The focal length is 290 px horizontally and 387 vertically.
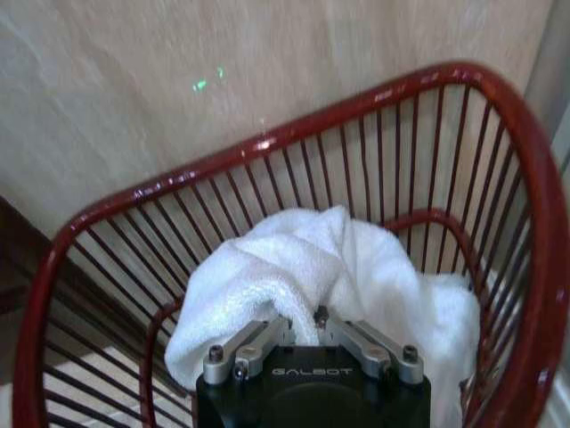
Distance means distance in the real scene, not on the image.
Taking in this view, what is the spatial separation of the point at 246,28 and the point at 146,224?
0.170 meters

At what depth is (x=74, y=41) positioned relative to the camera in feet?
0.668

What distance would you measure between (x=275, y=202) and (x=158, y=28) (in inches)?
5.92

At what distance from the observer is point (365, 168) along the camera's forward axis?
28.4 cm

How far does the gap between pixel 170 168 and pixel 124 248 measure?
91mm

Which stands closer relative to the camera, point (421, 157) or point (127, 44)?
point (127, 44)

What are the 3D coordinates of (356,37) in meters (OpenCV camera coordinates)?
(0.051, -0.105, 0.228)

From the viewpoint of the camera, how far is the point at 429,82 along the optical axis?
24.2 cm

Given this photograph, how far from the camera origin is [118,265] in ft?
1.013

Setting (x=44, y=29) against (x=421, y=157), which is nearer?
(x=44, y=29)

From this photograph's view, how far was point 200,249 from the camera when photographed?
0.316m

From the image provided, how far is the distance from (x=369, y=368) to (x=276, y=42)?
7.19 inches

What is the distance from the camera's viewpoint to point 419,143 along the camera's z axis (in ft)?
0.891

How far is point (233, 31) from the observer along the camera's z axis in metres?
0.214

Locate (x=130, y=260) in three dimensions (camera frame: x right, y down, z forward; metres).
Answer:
(-0.171, 0.035, 0.310)

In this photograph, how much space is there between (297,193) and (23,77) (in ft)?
0.740

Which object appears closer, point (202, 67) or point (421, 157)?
point (202, 67)

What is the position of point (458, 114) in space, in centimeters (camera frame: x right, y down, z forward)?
(14.7, -6.7, 25.6)

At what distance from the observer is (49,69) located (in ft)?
0.692

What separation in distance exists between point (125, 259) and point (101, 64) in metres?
0.154

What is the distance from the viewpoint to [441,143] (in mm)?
272
